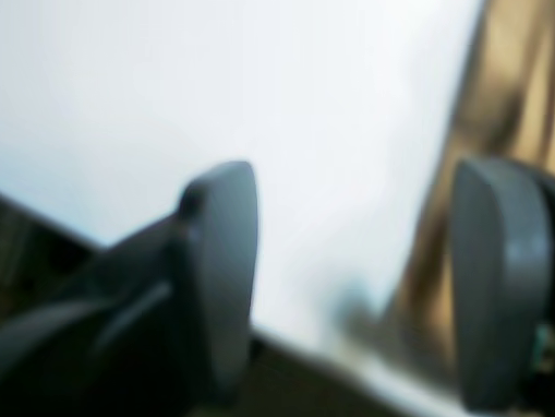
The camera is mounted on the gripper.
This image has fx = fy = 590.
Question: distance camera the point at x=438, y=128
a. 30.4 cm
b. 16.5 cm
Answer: b

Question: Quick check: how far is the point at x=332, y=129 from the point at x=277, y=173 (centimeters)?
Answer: 2.0 cm

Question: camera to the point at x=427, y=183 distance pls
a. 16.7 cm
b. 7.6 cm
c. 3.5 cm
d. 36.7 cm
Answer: a

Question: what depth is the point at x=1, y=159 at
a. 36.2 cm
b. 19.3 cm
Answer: b

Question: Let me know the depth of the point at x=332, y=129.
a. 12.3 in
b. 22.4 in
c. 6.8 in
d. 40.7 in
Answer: c

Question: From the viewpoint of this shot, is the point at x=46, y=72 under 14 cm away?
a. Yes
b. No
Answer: b

